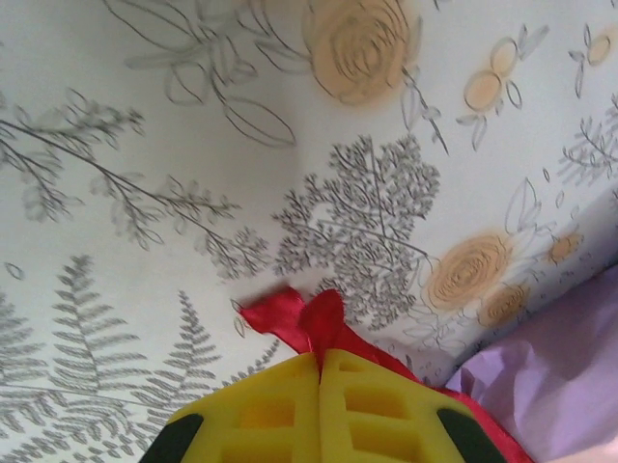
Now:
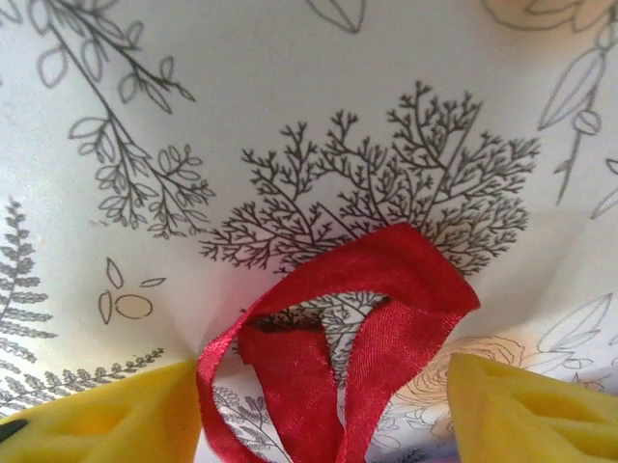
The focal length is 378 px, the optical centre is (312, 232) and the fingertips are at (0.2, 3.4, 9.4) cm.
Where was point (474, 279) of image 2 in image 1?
[431, 214]
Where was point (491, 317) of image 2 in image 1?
[460, 229]
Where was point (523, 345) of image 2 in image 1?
[496, 235]
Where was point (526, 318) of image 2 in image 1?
[483, 218]
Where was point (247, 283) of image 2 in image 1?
[305, 278]
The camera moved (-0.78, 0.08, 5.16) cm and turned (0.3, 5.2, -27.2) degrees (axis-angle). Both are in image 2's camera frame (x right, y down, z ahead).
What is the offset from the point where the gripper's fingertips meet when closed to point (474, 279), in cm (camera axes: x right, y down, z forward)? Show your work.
Match in image 1: (431, 214)
Lens distortion: small
Without the rotation = (431, 214) rotated by (-0.3, -5.2, 27.2) degrees = (390, 263)
Shift in x = 390 − 474 = -84 px
Pixels from centre = 390 − 312 = 78 px
Depth = (focal length × move right − pixels from centre × move ahead) ÷ shift = (378 × (-0.78) − 78 × 5.16) ÷ (-84) = (-294.84 − 402.48) ÷ (-84) = -697.32 ÷ (-84) = 8.3 cm
Right of the camera = (x − centre x) × depth ÷ focal length = (474 − 312) × 8.3 ÷ 378 = 3.6 cm
Down from the camera = (y − centre y) × depth ÷ focal length = (279 − 232) × 8.3 ÷ 378 = 1.0 cm
From the fingertips = (right, down, depth) − fingertips = (3.6, 1.0, 8.3) − (0.2, 3.4, 9.4) = (3.4, -2.4, -1.1) cm
Between the fingers? no
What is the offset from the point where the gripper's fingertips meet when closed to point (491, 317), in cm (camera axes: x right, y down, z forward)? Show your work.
Match in image 1: (460, 229)
Lens distortion: small
Without the rotation = (460, 229) rotated by (-0.3, -5.2, 27.2) degrees = (408, 289)
Shift in x = 408 − 491 = -83 px
Pixels from centre = 408 − 312 = 96 px
Depth = (focal length × move right − pixels from centre × move ahead) ÷ shift = (378 × (-0.78) − 96 × 5.16) ÷ (-83) = (-294.84 − 495.36) ÷ (-83) = -790.2 ÷ (-83) = 9.5 cm
Right of the camera = (x − centre x) × depth ÷ focal length = (491 − 312) × 9.5 ÷ 378 = 4.5 cm
Down from the camera = (y − centre y) × depth ÷ focal length = (317 − 232) × 9.5 ÷ 378 = 2.1 cm
From the fingertips = (right, down, depth) − fingertips = (4.5, 2.1, 9.5) − (0.2, 3.4, 9.4) = (4.3, -1.3, 0.1) cm
Between the fingers? maybe
